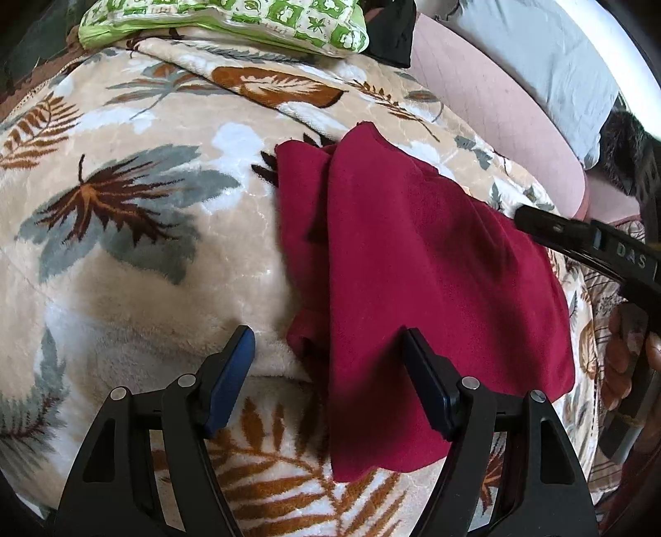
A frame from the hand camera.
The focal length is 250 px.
Operator: The surface at x=271, y=457 and the surface at x=536, y=259: which is further from the camera?
Robot: The surface at x=536, y=259.
Operator: Which is farther away in this picture, the surface at x=427, y=283 or the surface at x=472, y=87?
Robot: The surface at x=472, y=87.
Operator: which one closer to camera, the surface at x=490, y=260 or the surface at x=324, y=400?
Robot: The surface at x=324, y=400.
Operator: What's the depth of the surface at x=250, y=176 in this frame?
Robot: Approx. 6.5 inches.
Operator: What is the direct line distance between the surface at x=271, y=457 and the surface at x=490, y=260?
Robot: Approx. 8.5 inches.
Operator: What's the spatial distance between the surface at x=536, y=259 and the surface at x=250, y=176?
Robot: Approx. 13.4 inches.
